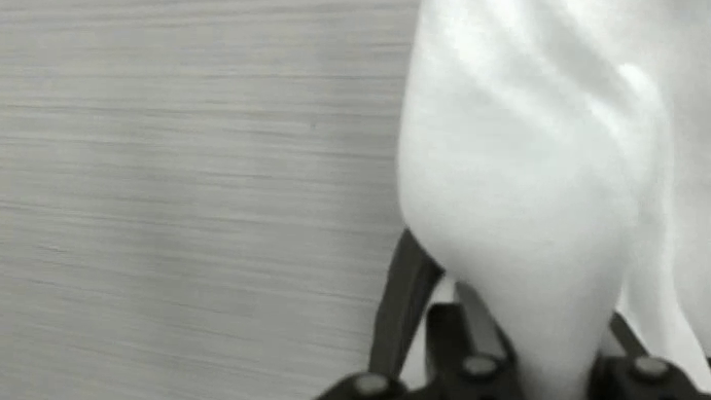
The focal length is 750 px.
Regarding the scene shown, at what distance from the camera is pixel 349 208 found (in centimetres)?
24.8

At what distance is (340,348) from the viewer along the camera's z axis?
10.54 inches

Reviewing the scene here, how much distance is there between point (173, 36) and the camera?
0.852ft

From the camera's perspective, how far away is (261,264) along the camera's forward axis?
27.3 centimetres

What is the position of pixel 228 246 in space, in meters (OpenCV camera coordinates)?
(-0.046, 0.017, 0.278)

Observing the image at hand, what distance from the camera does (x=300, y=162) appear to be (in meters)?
0.252

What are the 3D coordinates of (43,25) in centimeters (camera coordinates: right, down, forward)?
(-11.3, -6.3, 28.5)

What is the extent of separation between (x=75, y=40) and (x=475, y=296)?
0.193 m

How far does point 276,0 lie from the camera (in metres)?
0.238

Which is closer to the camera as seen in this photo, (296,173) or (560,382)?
(560,382)

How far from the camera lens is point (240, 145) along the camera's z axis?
0.261 m

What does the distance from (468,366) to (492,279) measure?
19mm

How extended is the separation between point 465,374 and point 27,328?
284mm

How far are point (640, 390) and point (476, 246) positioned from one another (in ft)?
0.123

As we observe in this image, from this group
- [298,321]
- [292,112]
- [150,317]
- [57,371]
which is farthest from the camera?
[57,371]

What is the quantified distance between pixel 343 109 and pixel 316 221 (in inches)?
1.62

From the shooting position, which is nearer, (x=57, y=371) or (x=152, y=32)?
(x=152, y=32)

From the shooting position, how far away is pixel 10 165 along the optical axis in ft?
1.046

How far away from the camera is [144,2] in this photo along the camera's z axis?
26.1 cm

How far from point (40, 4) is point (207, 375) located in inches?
6.03

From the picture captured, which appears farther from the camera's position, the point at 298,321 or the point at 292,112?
the point at 298,321

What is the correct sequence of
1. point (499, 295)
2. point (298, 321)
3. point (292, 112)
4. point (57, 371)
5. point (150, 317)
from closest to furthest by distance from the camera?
point (499, 295)
point (292, 112)
point (298, 321)
point (150, 317)
point (57, 371)

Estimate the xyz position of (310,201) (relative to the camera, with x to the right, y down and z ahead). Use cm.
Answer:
(-1.5, 0.1, 25.5)
